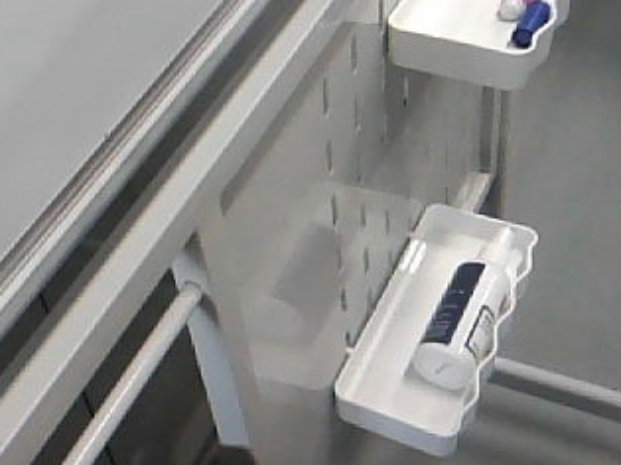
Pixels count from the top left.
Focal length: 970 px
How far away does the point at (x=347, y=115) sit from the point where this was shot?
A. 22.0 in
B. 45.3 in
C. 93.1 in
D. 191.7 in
A
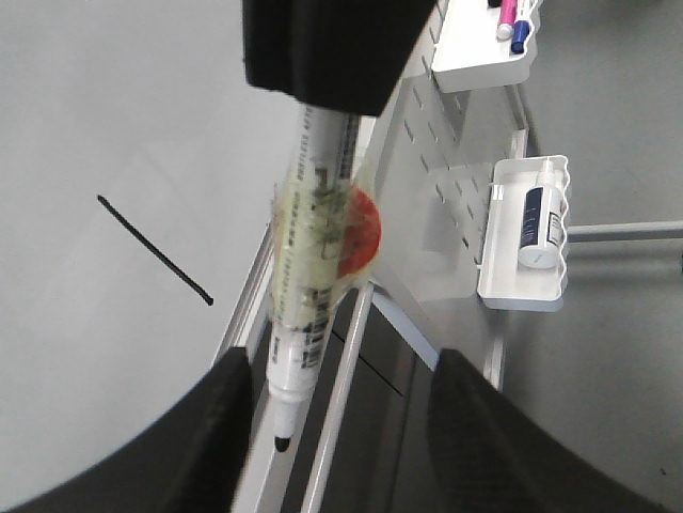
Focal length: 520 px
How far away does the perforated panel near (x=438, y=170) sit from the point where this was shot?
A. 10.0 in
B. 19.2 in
B
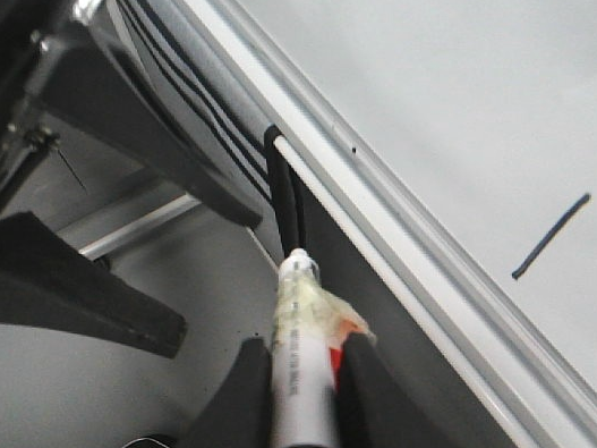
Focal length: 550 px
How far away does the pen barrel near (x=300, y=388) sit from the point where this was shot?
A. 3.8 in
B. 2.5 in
A
